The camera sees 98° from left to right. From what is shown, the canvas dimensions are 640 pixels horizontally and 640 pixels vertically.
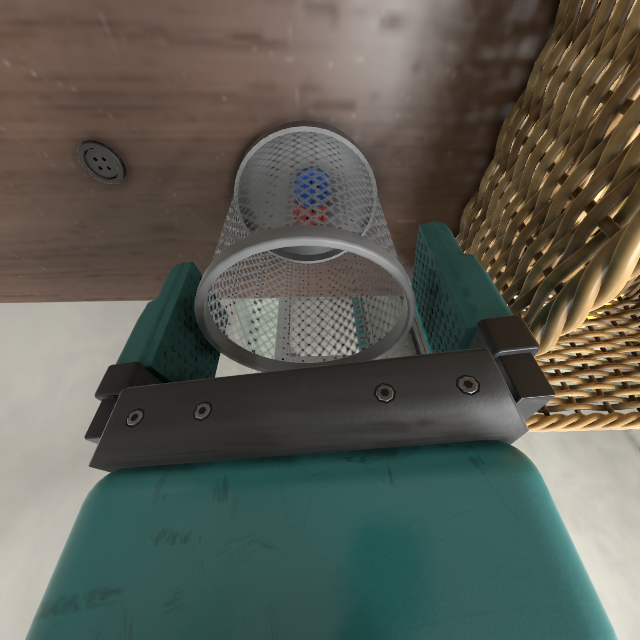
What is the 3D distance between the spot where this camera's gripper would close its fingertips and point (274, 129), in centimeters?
7.5

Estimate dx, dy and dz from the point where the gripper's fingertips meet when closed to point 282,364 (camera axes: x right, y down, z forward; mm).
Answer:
(-14, 42, 8)

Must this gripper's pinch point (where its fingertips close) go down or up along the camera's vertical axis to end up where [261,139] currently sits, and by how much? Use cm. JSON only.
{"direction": "up", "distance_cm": 6.7}

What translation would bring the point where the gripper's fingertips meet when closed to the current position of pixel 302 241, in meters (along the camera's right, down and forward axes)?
(0.000, -0.001, -0.053)

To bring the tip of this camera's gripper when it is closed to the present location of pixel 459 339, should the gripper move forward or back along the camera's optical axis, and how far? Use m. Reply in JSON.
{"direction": "back", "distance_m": 0.046}

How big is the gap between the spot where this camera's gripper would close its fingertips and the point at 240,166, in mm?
70

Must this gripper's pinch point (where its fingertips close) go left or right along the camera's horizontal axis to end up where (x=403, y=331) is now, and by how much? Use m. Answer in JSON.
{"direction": "right", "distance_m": 0.038}

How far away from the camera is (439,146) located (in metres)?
0.148

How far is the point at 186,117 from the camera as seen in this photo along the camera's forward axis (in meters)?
0.135

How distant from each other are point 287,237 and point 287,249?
121 millimetres

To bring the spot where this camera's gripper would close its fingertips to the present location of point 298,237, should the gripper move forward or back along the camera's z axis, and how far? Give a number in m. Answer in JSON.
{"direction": "back", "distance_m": 0.054}

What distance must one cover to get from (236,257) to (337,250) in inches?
4.77

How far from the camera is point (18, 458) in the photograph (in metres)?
0.376

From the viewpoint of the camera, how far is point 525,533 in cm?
4.4

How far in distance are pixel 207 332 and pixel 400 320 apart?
76 mm

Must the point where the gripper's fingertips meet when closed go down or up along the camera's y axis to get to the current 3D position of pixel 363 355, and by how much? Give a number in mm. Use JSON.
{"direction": "down", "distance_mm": 37}

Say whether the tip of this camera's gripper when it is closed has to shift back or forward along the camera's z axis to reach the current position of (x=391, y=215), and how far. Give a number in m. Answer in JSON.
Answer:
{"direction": "forward", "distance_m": 0.049}

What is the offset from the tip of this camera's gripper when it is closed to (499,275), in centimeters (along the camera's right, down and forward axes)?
(9.1, -0.1, 0.4)

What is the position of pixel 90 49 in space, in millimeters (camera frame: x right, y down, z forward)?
(-95, -112, 115)

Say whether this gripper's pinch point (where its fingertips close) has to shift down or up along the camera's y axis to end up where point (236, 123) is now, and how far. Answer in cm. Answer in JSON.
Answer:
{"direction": "up", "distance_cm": 7.7}
